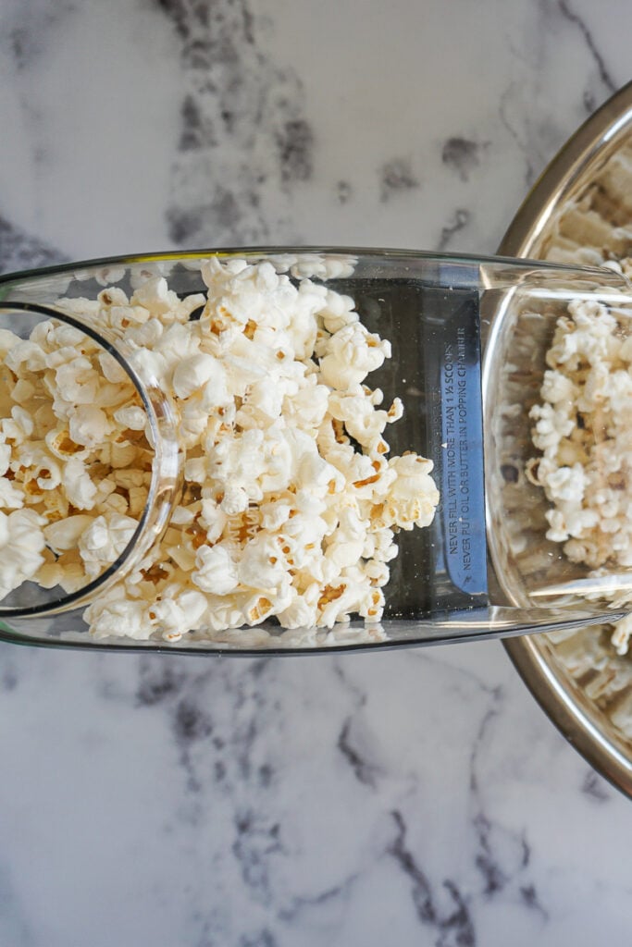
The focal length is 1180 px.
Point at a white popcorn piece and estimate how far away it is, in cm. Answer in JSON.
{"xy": [105, 542], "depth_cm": 44.7}
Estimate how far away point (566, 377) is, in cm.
59.4
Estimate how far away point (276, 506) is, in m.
0.459
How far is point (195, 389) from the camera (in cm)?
45.5
